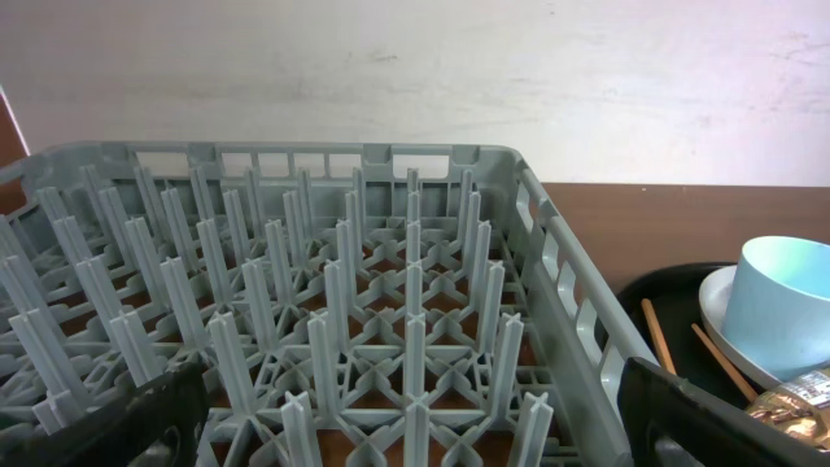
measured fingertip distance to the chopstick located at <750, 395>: 32.0 centimeters
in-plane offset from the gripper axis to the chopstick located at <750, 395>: 23.7 centimeters right / 15.9 centimeters down
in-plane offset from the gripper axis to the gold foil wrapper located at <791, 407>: 24.1 centimeters right / 14.5 centimeters down
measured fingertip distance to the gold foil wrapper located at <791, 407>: 30.6 centimeters
